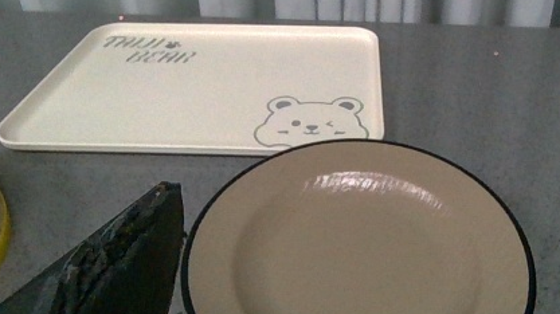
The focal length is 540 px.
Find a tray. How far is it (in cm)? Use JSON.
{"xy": [143, 86], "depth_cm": 60.4}
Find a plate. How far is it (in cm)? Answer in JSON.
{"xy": [353, 267], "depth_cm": 37.0}
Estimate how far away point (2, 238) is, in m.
0.393
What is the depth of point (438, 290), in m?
0.351
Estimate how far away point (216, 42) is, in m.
0.706
